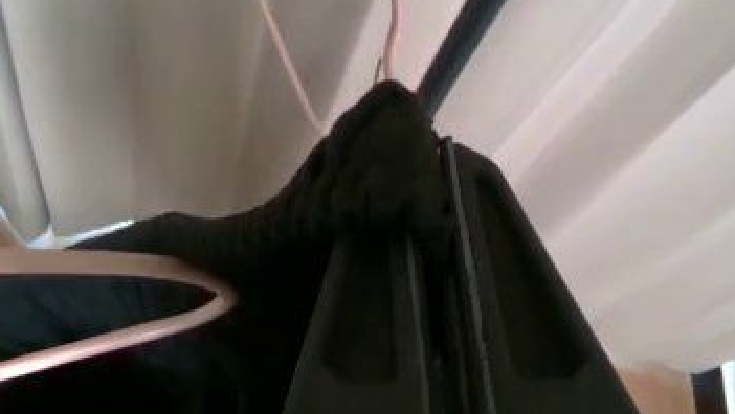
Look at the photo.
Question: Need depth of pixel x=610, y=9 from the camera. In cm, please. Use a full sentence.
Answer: The distance from the camera to pixel x=610, y=9 is 68.2 cm.

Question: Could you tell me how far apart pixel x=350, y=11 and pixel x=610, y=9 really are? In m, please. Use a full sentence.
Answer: The 3D distance between pixel x=350, y=11 and pixel x=610, y=9 comes to 0.265 m.

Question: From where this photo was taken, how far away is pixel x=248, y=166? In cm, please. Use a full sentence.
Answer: Pixel x=248, y=166 appears at a camera distance of 107.1 cm.

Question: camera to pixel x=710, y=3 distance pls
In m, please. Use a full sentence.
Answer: Looking through the camera, pixel x=710, y=3 is about 0.667 m away.

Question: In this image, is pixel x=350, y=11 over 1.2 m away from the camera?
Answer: No.

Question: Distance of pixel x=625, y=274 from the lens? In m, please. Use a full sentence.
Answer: Seen from the camera, pixel x=625, y=274 lies at a depth of 1.170 m.

